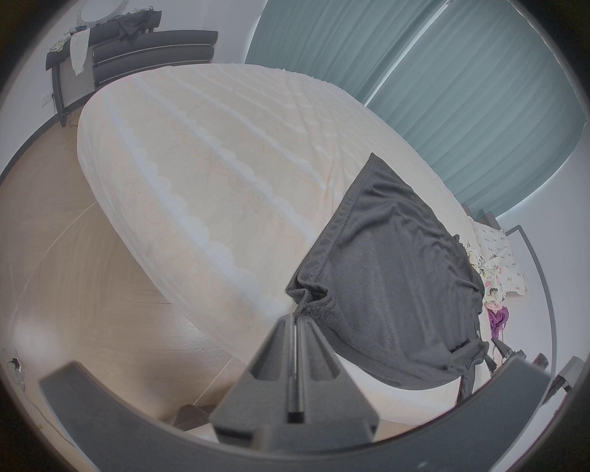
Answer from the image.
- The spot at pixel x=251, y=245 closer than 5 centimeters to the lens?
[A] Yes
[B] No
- B
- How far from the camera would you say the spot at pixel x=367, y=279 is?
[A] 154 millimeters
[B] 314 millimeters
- A
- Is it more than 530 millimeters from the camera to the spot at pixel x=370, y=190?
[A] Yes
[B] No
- B
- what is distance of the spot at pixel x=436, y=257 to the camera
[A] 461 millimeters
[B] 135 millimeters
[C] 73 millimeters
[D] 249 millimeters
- D
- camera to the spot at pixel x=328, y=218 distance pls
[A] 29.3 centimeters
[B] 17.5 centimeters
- B
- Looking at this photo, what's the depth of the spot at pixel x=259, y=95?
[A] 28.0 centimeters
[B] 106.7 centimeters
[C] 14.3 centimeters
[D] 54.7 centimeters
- A
